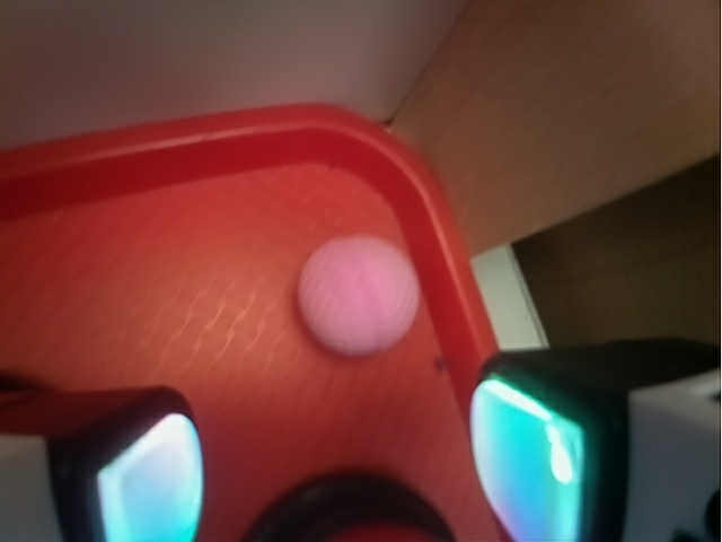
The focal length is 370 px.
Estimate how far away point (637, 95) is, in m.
0.08
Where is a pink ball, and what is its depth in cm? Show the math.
Pixel: (358, 295)
Edge pixels: (297, 300), (419, 291)
Apparent size = √((419 − 297)² + (300 − 291)²) = 122 px
True size ≈ 4.2 cm
Depth = focal length × true size ÷ apparent size = 370 × 4.2 ÷ 122 = 12.7 cm
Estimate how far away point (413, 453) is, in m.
0.14
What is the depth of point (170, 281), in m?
0.13
